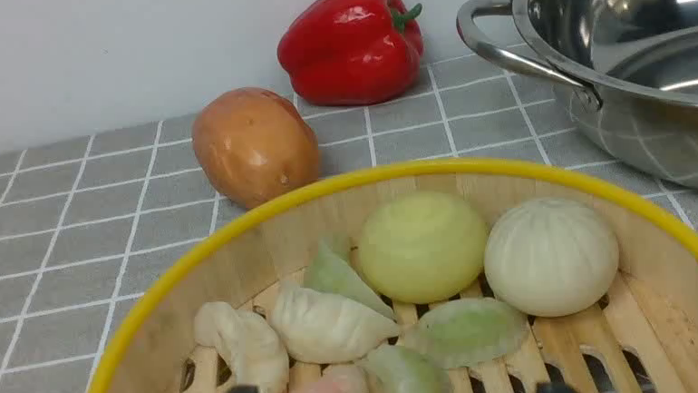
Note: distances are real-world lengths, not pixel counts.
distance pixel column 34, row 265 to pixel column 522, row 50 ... 340 millimetres
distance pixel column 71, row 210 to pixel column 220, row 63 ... 147 millimetres
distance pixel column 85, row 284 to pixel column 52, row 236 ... 62 millimetres
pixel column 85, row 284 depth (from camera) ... 434 millimetres
